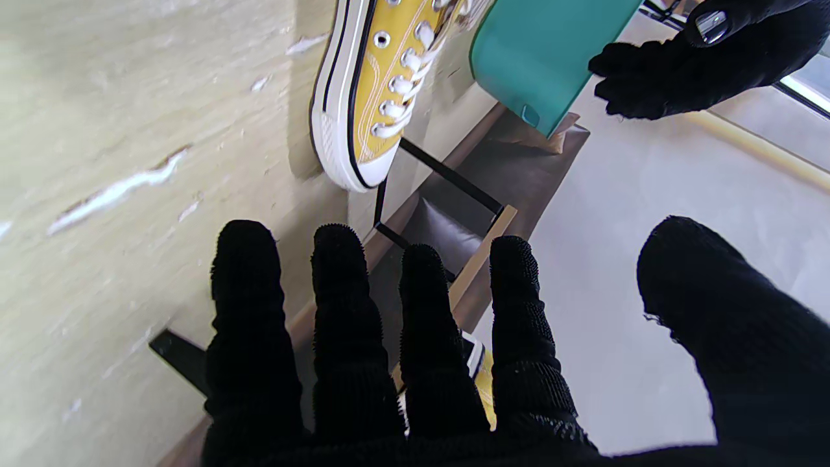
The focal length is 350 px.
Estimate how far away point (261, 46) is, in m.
0.187
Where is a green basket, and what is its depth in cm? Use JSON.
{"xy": [540, 36], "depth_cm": 40.4}
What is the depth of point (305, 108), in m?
0.249
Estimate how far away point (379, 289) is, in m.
0.553
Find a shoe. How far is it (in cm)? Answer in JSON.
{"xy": [390, 33], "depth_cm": 21.1}
